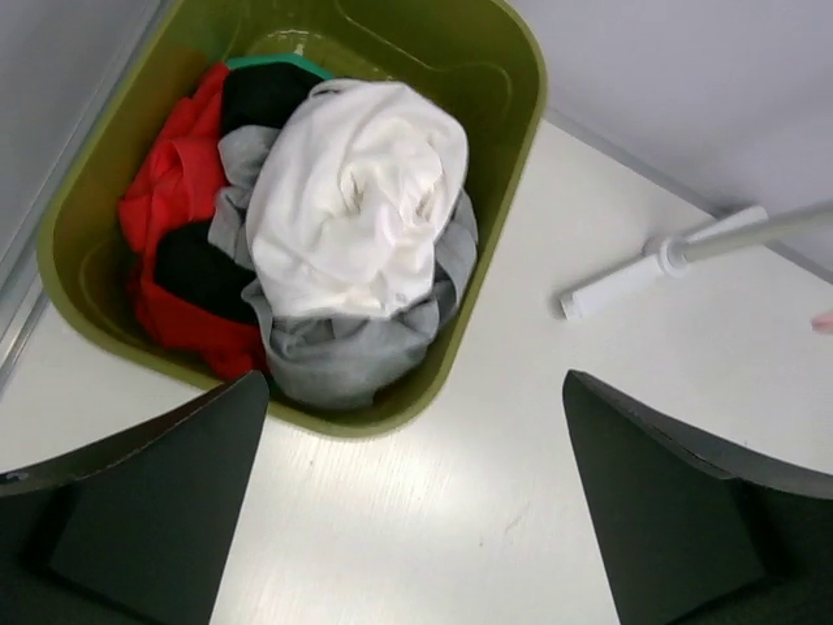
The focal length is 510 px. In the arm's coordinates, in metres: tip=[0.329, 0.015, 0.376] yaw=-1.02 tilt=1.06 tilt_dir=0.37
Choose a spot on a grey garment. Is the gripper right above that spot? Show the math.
Grey garment: pixel (328, 363)
Going straight down, the gripper lands at: (317, 388)
Gap right in the picture: about 0.006 m
Gap up in the picture: about 0.017 m
Picture right, in the arm's axes = (cos(yaw), sin(yaw)) = (cos(-1.02), sin(-1.02)) = (0.523, -0.852)
Picture up, in the arm's axes = (-sin(yaw), cos(yaw)) = (0.852, 0.523)
Move = gap right * picture right + gap up * picture up = 0.006 * (0.523, -0.852) + 0.017 * (0.852, 0.523) = (0.018, 0.004) m
Target = tip + move = (0.329, 0.015) + (0.018, 0.004) = (0.347, 0.019) m
Distance to move = sqrt(0.018^2 + 0.004^2) = 0.018 m
Lined up (within 0.02 m)? 0.018 < 0.02, so yes
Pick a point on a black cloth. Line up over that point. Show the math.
Black cloth: pixel (262, 94)
Going straight down, the gripper lands at: (317, 388)
Gap right in the picture: about -0.048 m
Gap up in the picture: about 0.204 m
Picture right, in the arm's axes = (cos(yaw), sin(yaw)) = (cos(-1.02), sin(-1.02)) = (0.523, -0.852)
Picture up, in the arm's axes = (-sin(yaw), cos(yaw)) = (0.852, 0.523)
Move = gap right * picture right + gap up * picture up = -0.048 * (0.523, -0.852) + 0.204 * (0.852, 0.523) = (0.149, 0.148) m
Target = tip + move = (0.329, 0.015) + (0.149, 0.148) = (0.478, 0.163) m
Distance to move = sqrt(0.149^2 + 0.148^2) = 0.210 m
Lined up to begin with (within 0.02 m)? 0.210 >= 0.02, so no
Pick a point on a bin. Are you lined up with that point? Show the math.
Bin: pixel (466, 52)
Going straight down, the gripper lands at: (317, 388)
Gap right in the picture: about 0.134 m
Gap up in the picture: about 0.317 m
Picture right, in the arm's axes = (cos(yaw), sin(yaw)) = (cos(-1.02), sin(-1.02)) = (0.523, -0.852)
Picture up, in the arm's axes = (-sin(yaw), cos(yaw)) = (0.852, 0.523)
Move = gap right * picture right + gap up * picture up = 0.134 * (0.523, -0.852) + 0.317 * (0.852, 0.523) = (0.340, 0.052) m
Target = tip + move = (0.329, 0.015) + (0.340, 0.052) = (0.669, 0.067) m
Distance to move = sqrt(0.340^2 + 0.052^2) = 0.344 m
Lined up (within 0.02 m)? 0.344 >= 0.02, so no
